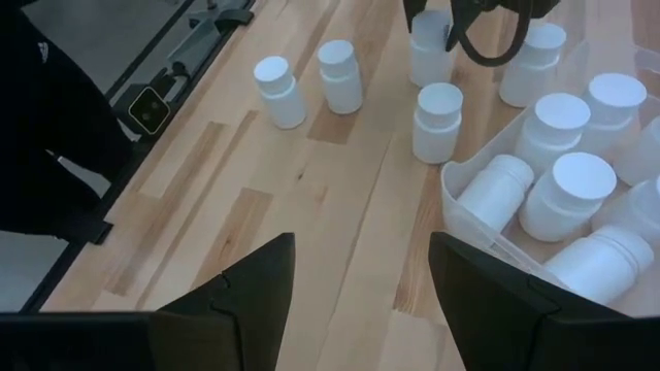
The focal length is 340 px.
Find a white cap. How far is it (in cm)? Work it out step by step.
Location: (273, 76)
Edges: (255, 80), (289, 69)
Size in the image = √((289 - 255)² + (80 - 69)²) = 36 px
True size ≈ 3.4 cm
Distance from the camera = focal length · true size / size in the image = 340 · 3.4 / 36 = 32.1 cm
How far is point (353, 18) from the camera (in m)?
0.46
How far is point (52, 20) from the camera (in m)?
2.54
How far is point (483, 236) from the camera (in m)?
0.23
